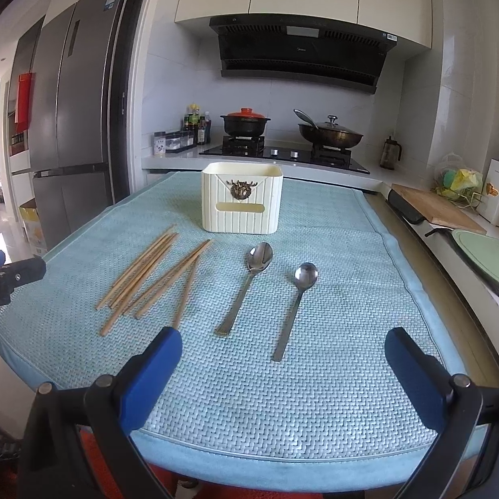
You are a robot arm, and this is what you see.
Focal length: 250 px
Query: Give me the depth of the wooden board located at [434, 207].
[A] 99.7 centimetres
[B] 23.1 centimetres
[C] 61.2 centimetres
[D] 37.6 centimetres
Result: C
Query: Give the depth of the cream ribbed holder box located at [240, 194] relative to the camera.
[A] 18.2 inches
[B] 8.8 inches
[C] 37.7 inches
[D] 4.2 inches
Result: A
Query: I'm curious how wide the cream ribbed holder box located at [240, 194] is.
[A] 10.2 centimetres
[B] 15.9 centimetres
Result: B
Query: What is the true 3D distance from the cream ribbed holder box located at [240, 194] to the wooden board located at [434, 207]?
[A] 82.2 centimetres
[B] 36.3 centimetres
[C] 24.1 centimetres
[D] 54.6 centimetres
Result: D
